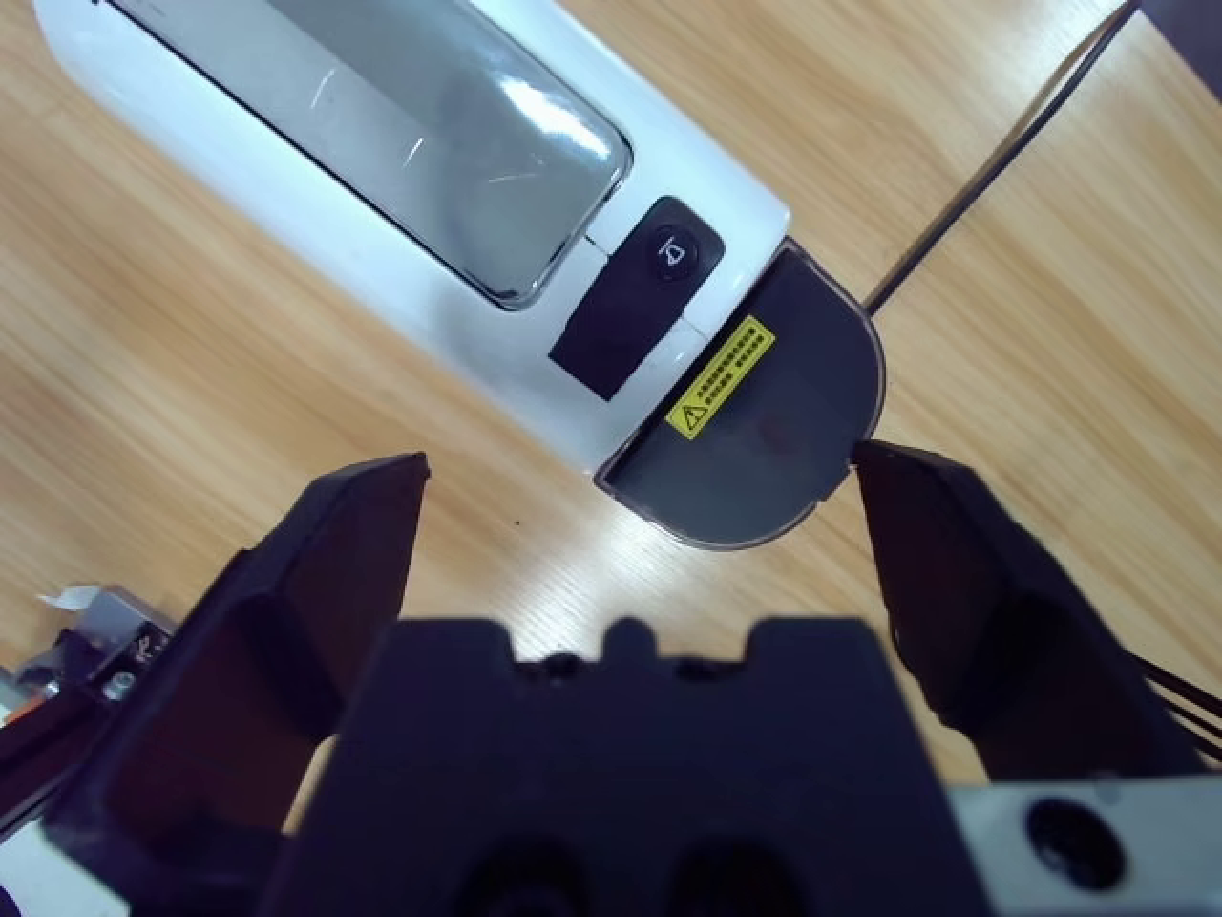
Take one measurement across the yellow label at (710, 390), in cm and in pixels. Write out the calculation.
True span ≈ 4.6 cm
Opposite edges: (677, 431), (763, 326)
Span in the image = √((763 - 677)² + (431 - 326)²) = 136 px
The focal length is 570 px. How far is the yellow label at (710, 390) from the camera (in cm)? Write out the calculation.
Depth = focal length × true span / span in the image = 570 × 4.6 / 136 = 19.3 cm
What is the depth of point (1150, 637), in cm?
40.5
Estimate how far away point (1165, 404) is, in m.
0.374
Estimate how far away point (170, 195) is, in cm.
32.8
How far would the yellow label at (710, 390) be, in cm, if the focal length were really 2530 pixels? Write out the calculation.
Depth = focal length × true span / span in the image = 2530 × 4.6 / 136 = 85.6 cm
